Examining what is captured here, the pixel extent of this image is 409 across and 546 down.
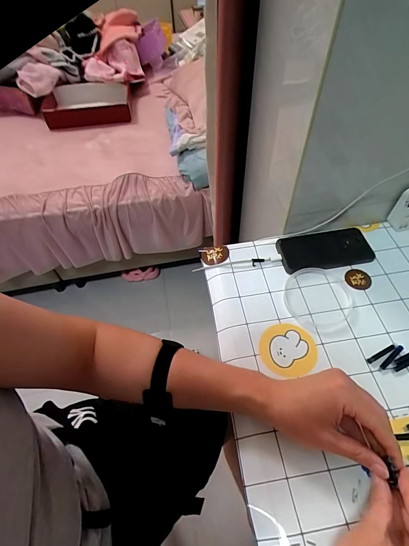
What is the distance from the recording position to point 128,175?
1.03 m

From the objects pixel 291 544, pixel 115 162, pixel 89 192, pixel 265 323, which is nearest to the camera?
pixel 291 544

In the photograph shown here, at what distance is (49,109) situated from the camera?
4.032ft

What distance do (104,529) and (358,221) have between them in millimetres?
613

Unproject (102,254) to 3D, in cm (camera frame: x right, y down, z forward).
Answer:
(-37.4, -6.8, 113.3)

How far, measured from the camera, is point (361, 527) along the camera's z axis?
287 millimetres

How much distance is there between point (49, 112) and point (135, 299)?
2.864ft

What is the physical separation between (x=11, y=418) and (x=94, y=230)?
2.669 feet

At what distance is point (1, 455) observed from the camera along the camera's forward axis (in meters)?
0.28

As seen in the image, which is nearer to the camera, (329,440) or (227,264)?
(329,440)

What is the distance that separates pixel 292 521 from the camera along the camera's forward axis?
12.81 inches

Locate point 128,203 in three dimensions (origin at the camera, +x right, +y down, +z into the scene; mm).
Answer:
(-246, -224, 999)

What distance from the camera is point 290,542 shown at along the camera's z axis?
0.32 metres

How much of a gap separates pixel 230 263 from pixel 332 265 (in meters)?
0.17

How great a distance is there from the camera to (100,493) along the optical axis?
16.04 inches

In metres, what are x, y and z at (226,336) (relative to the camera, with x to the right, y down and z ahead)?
(0.032, 0.094, 0.457)

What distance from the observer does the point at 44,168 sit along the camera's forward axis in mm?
1103

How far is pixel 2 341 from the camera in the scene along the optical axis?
281 millimetres

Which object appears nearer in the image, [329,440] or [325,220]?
[329,440]

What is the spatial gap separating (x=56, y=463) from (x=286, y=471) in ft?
0.91

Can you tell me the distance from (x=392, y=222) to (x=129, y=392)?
526 mm

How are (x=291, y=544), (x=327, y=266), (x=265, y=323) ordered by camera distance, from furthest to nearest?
(x=327, y=266) > (x=265, y=323) > (x=291, y=544)

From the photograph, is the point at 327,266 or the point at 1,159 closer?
the point at 327,266
